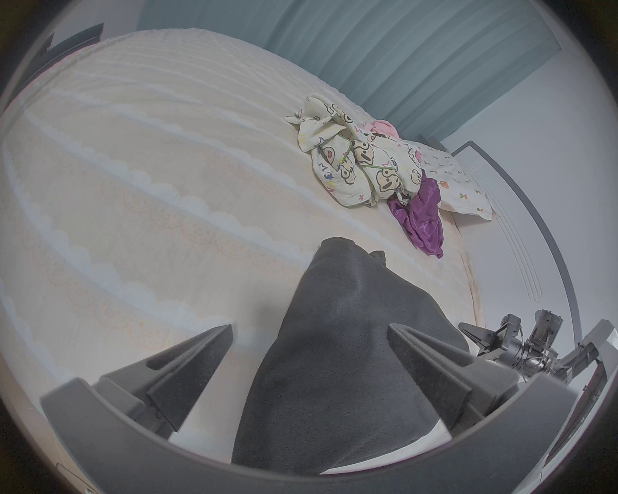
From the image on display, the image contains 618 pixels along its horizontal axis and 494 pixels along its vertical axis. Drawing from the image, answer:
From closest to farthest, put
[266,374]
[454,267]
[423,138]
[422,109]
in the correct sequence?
[266,374], [454,267], [422,109], [423,138]

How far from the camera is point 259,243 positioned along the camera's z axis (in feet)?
0.445

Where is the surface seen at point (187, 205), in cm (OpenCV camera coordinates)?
(-9.6, -3.3, 11.3)

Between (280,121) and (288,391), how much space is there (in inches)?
13.27

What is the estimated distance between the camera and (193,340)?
2.48 inches

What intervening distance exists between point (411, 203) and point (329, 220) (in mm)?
196

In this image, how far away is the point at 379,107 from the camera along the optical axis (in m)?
1.037

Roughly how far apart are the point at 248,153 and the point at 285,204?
76 millimetres

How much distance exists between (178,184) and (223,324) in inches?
4.61

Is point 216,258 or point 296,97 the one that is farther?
point 296,97

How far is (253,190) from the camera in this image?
0.498 ft

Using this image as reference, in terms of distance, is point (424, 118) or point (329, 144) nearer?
point (329, 144)

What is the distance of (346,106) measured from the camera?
0.588 meters

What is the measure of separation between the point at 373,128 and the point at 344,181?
27.3cm

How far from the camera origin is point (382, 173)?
0.214 meters

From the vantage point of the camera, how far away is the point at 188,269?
9.9 cm

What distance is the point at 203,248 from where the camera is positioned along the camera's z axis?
110 mm

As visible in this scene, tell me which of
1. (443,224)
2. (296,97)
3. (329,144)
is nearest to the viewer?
(329,144)

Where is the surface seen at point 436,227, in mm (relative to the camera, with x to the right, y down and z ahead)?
(303, -47, 333)

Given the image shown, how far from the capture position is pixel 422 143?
113.8 cm

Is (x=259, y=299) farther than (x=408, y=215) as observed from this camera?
No

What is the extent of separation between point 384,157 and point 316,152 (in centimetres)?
10.1

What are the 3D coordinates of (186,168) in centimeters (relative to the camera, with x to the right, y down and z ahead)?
(-11.1, -7.2, 12.1)
